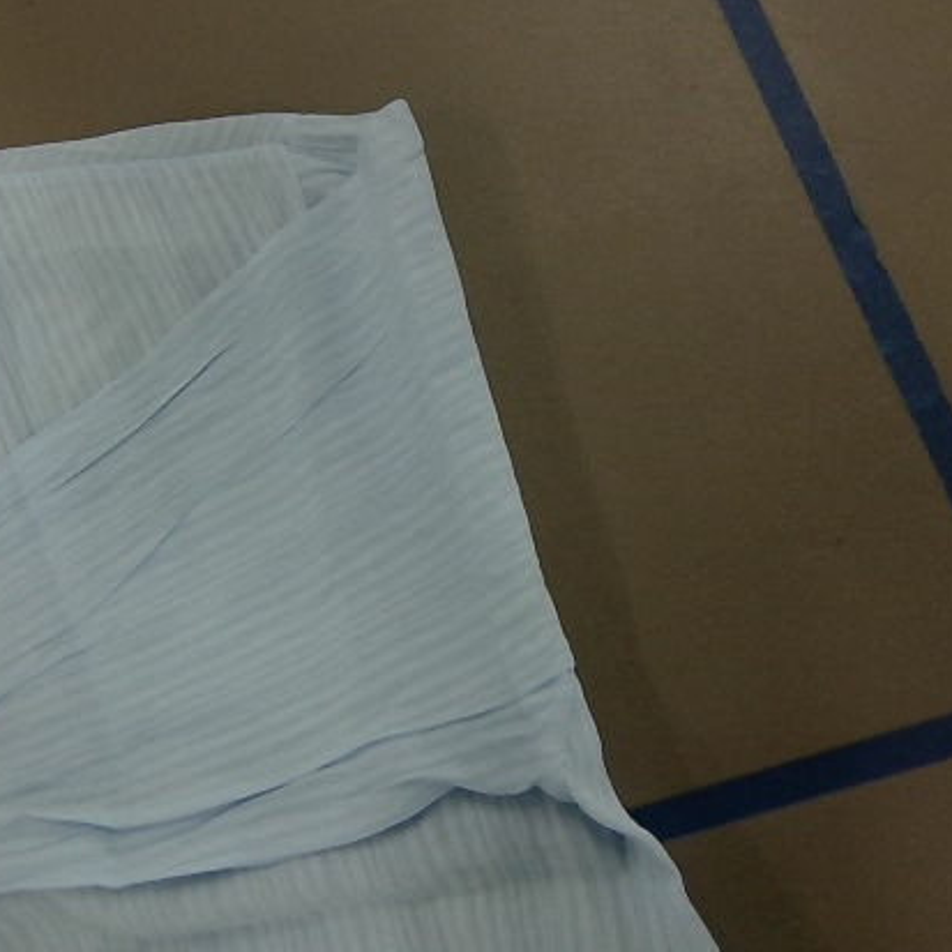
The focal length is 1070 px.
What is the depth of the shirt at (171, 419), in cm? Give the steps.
True size ≈ 23.5 cm
Edges: (171, 126), (172, 877)
Apparent size = √((172 - 171)² + (877 - 126)²) = 751 px
Depth = focal length · true size / apparent size = 1070 · 23.5 / 751 = 33.5 cm
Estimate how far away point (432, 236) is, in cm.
30.8
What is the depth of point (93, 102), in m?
0.371
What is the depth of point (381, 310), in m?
0.318
